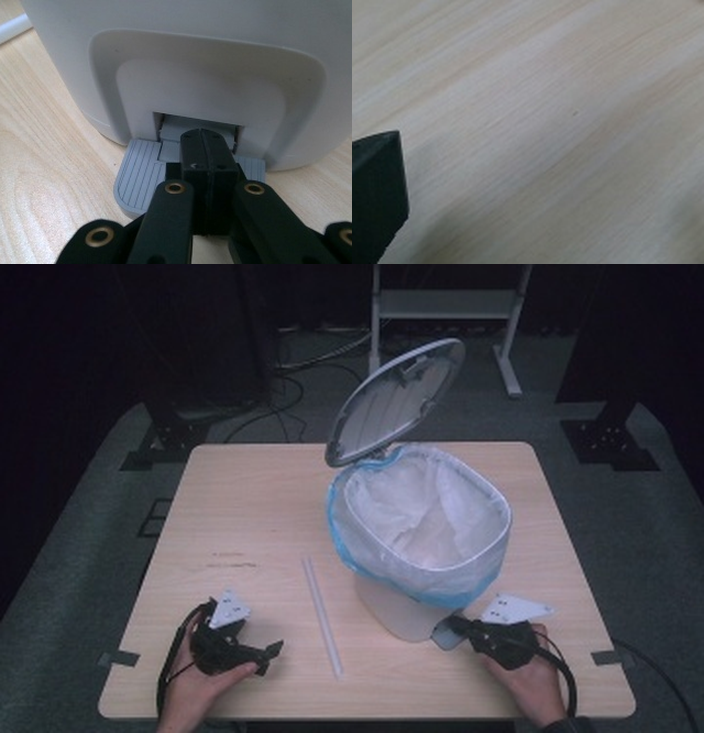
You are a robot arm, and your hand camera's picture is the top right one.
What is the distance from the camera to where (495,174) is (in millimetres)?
114

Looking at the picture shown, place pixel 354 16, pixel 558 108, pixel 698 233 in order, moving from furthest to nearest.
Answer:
pixel 354 16 → pixel 558 108 → pixel 698 233

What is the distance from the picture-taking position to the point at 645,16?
140 millimetres

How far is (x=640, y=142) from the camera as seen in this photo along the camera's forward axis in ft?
0.38

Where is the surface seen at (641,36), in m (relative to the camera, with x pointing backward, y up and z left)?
(-0.135, 0.036, -0.043)

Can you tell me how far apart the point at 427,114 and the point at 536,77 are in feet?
0.13

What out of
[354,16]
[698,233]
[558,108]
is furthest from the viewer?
[354,16]

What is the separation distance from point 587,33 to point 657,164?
0.06 meters

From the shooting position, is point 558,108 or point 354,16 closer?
point 558,108

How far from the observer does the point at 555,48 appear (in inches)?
5.28

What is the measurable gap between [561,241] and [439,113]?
57mm

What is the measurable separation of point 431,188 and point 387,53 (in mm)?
56

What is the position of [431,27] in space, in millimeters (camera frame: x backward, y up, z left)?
(-141, 39, 37)

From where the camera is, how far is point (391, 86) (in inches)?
5.11

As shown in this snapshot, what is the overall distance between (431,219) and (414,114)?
36 mm

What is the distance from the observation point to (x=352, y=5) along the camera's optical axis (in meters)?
0.15

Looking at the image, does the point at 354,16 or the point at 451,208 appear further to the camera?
the point at 354,16

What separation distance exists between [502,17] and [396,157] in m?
0.08

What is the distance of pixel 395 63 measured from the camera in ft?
0.44

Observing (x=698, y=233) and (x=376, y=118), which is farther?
(x=376, y=118)

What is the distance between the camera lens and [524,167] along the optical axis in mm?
114

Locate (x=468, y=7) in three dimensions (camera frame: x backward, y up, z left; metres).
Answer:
(-0.145, 0.049, 0.023)

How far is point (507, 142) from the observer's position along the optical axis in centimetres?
11.8
